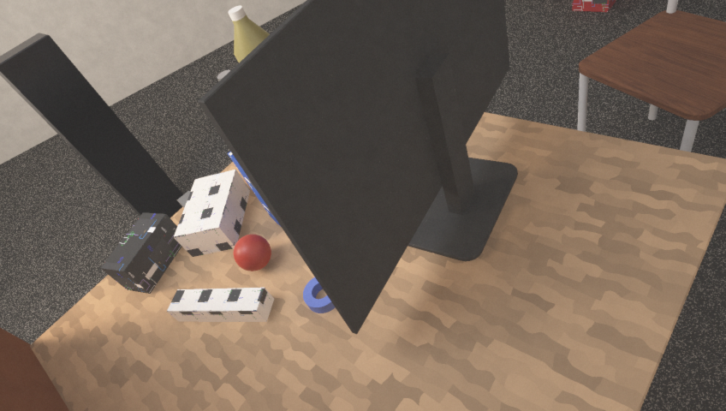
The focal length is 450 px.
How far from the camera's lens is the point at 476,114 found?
0.80m

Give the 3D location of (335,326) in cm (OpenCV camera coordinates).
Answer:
(-4.3, 18.8, 70.6)

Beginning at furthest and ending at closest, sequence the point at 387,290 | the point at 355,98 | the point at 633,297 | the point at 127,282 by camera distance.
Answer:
1. the point at 127,282
2. the point at 387,290
3. the point at 633,297
4. the point at 355,98

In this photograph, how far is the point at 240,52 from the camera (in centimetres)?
91.9

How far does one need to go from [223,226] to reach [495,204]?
1.636 ft

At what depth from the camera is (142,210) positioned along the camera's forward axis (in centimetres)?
226.9

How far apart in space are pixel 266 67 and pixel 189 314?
54.1 cm

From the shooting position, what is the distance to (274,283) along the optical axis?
0.80m

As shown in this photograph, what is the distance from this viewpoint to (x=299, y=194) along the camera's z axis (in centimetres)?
45.2

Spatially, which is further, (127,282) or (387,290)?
(127,282)

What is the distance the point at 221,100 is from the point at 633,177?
25.87 inches

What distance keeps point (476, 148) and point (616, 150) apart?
23.7 cm

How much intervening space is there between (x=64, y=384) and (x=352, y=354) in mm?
529

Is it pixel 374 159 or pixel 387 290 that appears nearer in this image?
pixel 374 159

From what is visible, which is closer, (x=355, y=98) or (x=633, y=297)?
(x=355, y=98)

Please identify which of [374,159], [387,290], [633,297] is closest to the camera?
[374,159]

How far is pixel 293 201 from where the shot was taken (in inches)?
17.57

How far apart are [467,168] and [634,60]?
106.2 cm

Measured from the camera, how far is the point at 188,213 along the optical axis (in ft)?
2.96

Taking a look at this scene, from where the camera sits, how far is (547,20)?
258.9 centimetres

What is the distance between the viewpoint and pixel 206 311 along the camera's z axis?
0.76m

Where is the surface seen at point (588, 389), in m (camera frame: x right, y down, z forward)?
(0.269, 0.219, 0.542)

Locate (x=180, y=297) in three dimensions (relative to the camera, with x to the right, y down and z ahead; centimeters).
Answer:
(-32.0, 16.1, 79.5)
